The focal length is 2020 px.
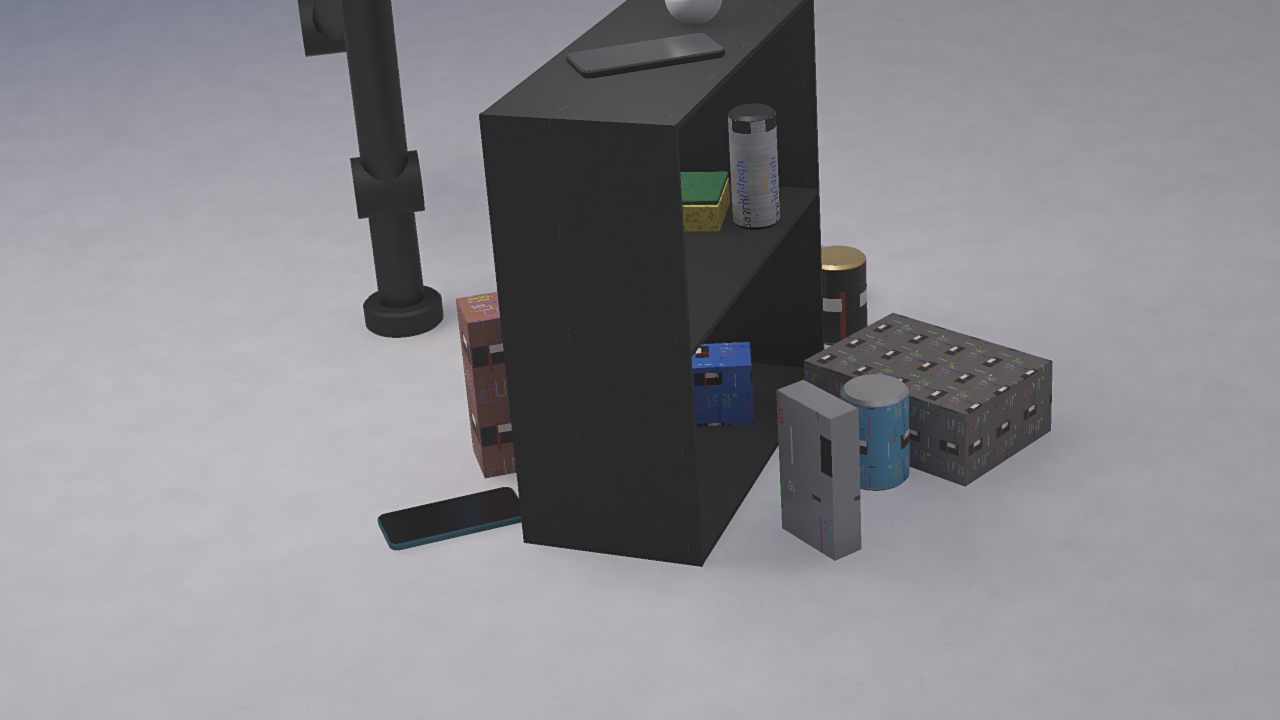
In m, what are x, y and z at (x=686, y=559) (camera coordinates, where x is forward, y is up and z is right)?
(2.102, -0.207, 0.048)

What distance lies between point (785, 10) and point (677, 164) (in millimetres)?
390

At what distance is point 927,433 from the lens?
2.22 meters

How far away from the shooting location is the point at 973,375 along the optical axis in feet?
7.41

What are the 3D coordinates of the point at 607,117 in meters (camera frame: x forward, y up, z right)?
(1.929, 0.231, -0.031)

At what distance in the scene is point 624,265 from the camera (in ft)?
6.49

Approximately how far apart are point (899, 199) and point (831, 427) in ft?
3.43

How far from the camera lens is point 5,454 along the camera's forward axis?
2440 millimetres

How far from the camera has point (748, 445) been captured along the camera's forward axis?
2321 mm

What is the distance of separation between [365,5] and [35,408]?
0.66 meters

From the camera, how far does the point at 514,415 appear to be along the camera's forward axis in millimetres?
2100

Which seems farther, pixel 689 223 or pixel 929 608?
pixel 689 223

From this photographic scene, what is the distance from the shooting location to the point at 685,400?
201.9 cm

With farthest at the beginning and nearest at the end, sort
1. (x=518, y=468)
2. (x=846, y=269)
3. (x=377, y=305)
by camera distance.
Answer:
(x=377, y=305), (x=846, y=269), (x=518, y=468)

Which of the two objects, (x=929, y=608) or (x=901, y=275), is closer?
(x=929, y=608)

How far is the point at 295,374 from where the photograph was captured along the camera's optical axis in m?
2.59

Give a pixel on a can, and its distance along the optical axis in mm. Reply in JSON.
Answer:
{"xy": [843, 292], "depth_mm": 2525}

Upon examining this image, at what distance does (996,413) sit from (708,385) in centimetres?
33.8
